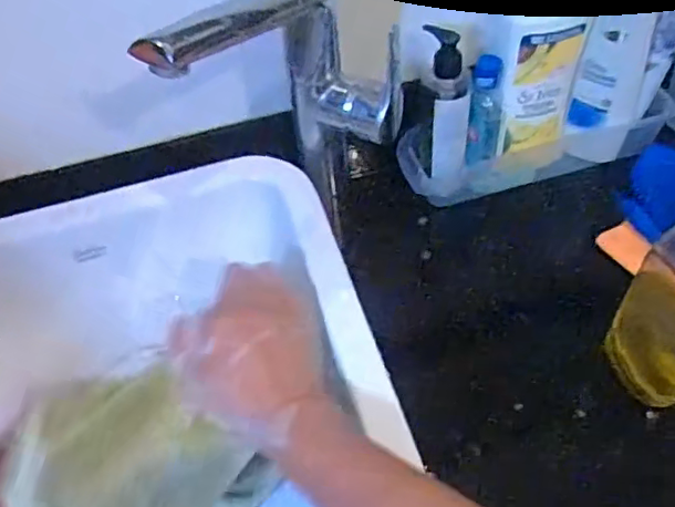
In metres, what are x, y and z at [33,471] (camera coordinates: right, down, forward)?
(-0.157, 0.112, 0.343)

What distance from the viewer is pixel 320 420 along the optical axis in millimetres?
397

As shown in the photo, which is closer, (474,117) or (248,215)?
(248,215)

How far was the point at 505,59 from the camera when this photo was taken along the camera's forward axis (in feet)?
2.065

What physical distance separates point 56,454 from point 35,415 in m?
0.023

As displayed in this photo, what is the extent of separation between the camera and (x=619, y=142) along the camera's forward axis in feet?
2.401

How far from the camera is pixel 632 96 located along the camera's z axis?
0.697 metres

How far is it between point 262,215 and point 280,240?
0.027 m

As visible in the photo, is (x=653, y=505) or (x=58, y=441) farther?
(x=653, y=505)

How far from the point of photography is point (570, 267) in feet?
2.296

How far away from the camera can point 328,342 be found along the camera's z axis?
479 millimetres

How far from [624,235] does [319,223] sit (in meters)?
0.338

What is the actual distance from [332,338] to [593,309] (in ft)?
1.085

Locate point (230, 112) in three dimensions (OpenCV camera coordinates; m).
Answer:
(-0.105, -0.139, 0.657)

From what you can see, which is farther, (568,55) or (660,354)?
(568,55)

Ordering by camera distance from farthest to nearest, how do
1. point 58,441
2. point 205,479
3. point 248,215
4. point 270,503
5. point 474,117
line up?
point 474,117
point 248,215
point 270,503
point 205,479
point 58,441

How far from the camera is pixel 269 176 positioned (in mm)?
571

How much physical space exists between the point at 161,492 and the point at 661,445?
460 mm

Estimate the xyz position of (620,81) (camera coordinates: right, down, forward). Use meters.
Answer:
(0.289, -0.176, 0.682)

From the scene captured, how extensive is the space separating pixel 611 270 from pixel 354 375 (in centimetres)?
34.8

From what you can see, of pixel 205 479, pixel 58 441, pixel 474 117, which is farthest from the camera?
pixel 474 117

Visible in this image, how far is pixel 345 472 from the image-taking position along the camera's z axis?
1.211ft

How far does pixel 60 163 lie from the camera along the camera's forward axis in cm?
66.0
